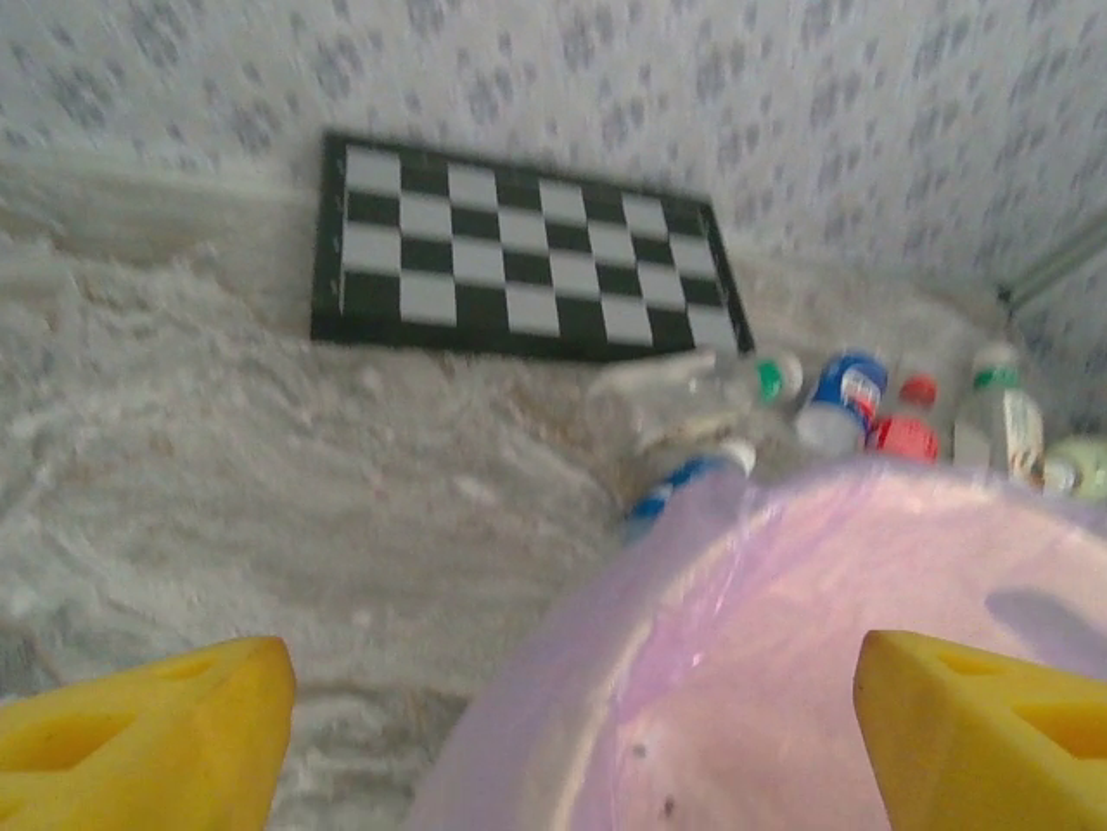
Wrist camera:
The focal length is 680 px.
<question>Depth estimate for the checkerboard located at (443,250), please.</question>
<answer>About 0.520m</answer>
<question>What size is the checkerboard located at (443,250) along its longest edge?</question>
<answer>About 0.352m</answer>
